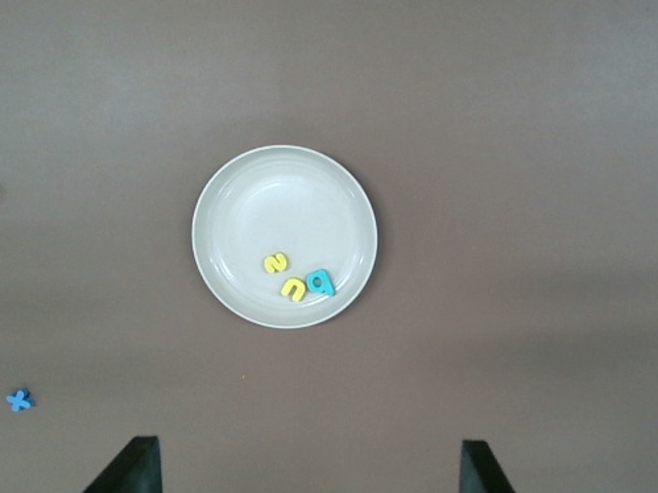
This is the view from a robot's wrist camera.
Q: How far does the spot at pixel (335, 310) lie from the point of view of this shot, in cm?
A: 56.0
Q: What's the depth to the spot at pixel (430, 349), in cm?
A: 58.3
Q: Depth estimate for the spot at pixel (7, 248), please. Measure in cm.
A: 60.2
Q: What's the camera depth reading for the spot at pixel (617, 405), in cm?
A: 57.5
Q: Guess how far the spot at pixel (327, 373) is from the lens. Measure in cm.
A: 59.7
